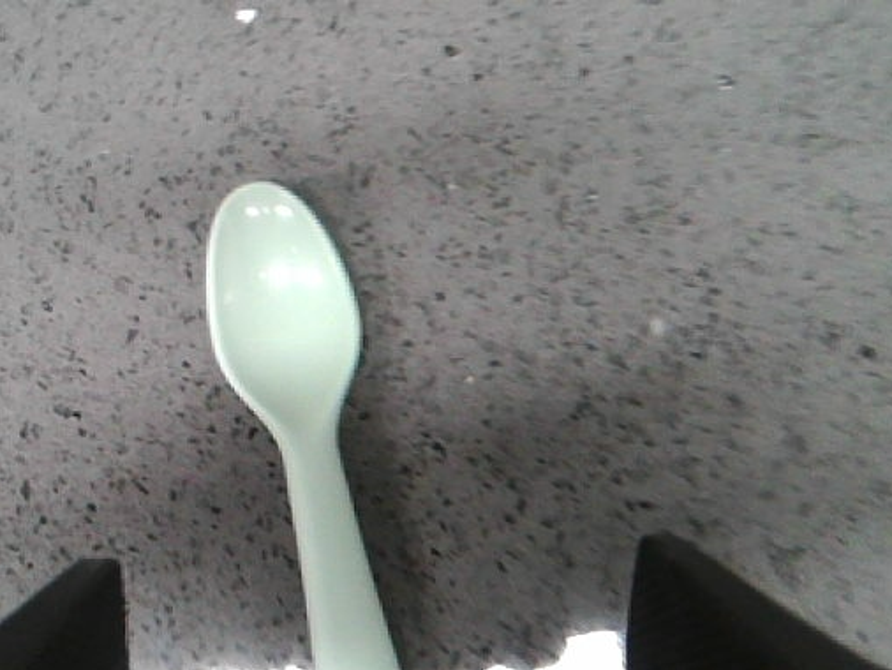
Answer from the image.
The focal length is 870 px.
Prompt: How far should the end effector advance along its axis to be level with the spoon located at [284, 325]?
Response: Still 0.080 m.

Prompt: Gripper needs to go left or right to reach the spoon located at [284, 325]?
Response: The answer is left.

